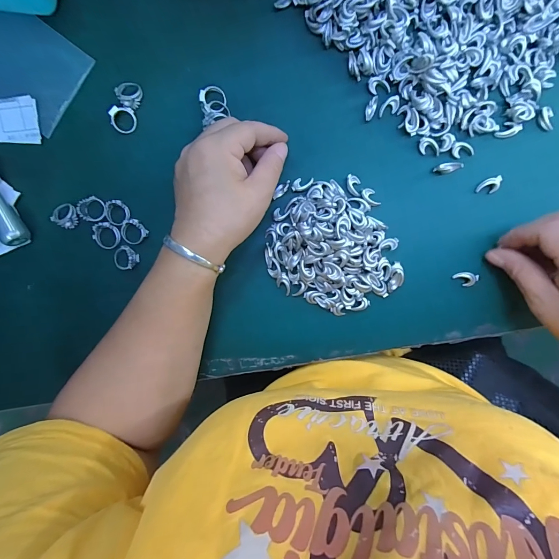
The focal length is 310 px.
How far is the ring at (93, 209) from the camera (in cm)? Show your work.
Endpoints: (76, 209), (106, 209)
Real size ≈ 2.6 cm
Size in the image = 106 - 76 = 30 px
Depth = focal length · real size / size in the image = 310 · 2.6 / 30 = 26.9 cm
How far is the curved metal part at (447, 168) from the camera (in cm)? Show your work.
Endpoints: (432, 171), (464, 164)
Real size ≈ 2.8 cm
Size in the image = √((464 - 432)² + (171 - 164)²) = 33 px
Depth = focal length · real size / size in the image = 310 · 2.8 / 33 = 26.3 cm
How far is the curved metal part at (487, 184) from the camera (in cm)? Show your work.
Endpoints: (474, 190), (502, 182)
Real size ≈ 2.4 cm
Size in the image = √((502 - 474)² + (190 - 182)²) = 29 px
Depth = focal length · real size / size in the image = 310 · 2.4 / 29 = 25.7 cm
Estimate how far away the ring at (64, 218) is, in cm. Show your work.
Endpoints: (49, 217), (79, 217)
Real size ≈ 2.6 cm
Size in the image = 79 - 49 = 30 px
Depth = focal length · real size / size in the image = 310 · 2.6 / 30 = 26.9 cm
